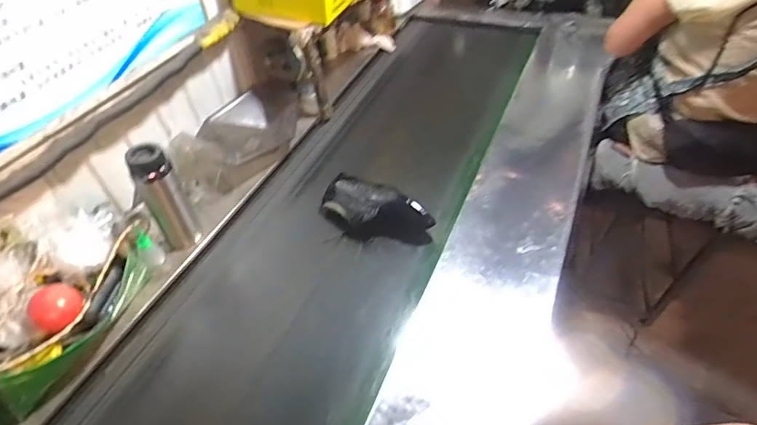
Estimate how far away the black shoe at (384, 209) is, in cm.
108.4
